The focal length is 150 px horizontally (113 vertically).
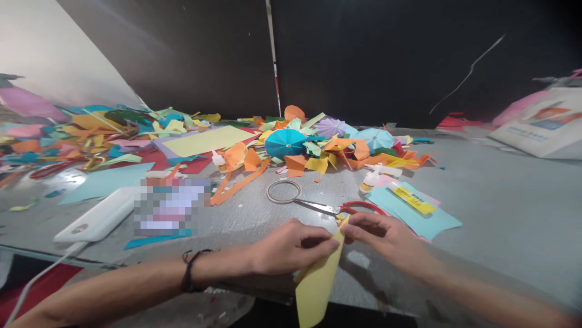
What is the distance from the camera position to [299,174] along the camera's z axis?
436 millimetres

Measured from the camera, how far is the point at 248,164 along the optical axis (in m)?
0.43

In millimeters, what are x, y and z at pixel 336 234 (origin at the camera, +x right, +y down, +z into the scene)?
(59, 147, 224)

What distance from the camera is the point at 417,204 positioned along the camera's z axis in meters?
0.33

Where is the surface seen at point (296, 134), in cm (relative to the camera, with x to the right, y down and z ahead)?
(-0.4, -11.6, 46.9)

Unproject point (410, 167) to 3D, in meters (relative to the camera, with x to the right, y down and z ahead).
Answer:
(0.359, 0.023, 0.471)

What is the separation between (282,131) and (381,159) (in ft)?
1.10

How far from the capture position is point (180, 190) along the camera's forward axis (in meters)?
0.34

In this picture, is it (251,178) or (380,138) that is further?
(380,138)

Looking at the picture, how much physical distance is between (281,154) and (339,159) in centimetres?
20.3

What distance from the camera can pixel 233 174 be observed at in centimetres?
43.8

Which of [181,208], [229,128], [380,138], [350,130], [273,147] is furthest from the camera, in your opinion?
[229,128]

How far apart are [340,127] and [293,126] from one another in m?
0.18

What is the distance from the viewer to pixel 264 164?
460 millimetres

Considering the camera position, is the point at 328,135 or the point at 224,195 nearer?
the point at 224,195

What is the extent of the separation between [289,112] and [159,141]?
1.856 feet

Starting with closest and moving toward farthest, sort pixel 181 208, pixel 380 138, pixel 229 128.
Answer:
1. pixel 181 208
2. pixel 380 138
3. pixel 229 128

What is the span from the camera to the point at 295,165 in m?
0.45

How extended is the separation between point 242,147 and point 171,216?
0.27 metres

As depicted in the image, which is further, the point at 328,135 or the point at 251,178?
the point at 328,135

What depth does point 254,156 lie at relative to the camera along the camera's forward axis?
452 mm

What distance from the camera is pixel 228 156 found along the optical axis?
0.41m

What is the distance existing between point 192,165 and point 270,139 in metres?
0.28
